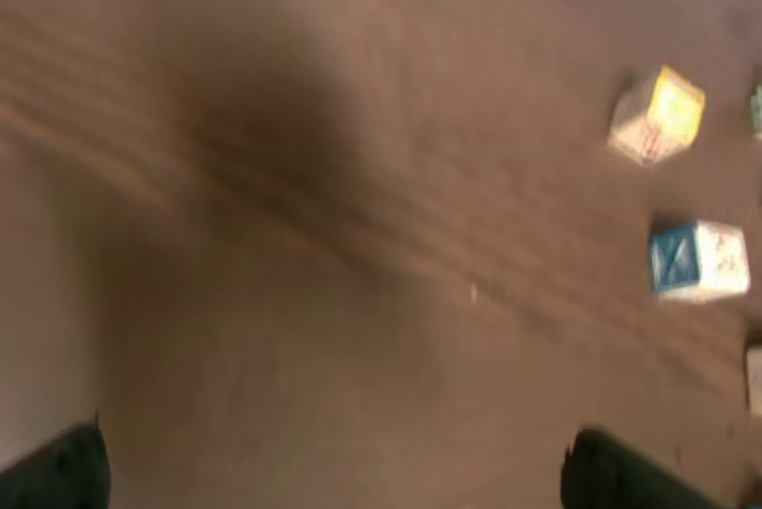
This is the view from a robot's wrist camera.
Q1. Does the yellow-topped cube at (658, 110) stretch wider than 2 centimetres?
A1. yes

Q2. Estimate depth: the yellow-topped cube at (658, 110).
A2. Around 300 millimetres.

